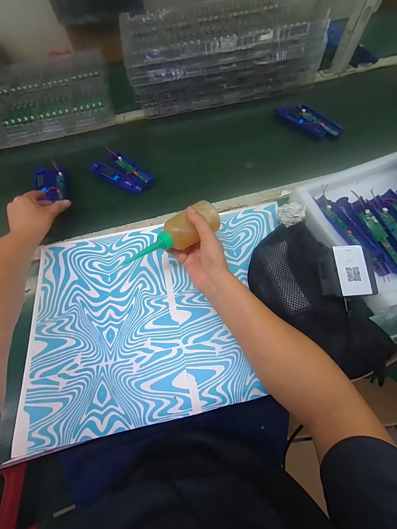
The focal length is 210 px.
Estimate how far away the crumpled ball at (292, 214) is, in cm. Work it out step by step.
Opposite edges: (276, 214), (305, 214)
Physical span: about 6.4 cm
Apparent span = 305 - 276 = 29 px
Depth = focal length * physical span / apparent span = 210 * 6.4 / 29 = 46.3 cm
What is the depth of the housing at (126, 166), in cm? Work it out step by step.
Opposite edges: (106, 149), (152, 184)
Physical span: about 15.6 cm
Apparent span = sqrt((152 - 106)^2 + (184 - 149)^2) = 58 px
Depth = focal length * physical span / apparent span = 210 * 15.6 / 58 = 56.5 cm
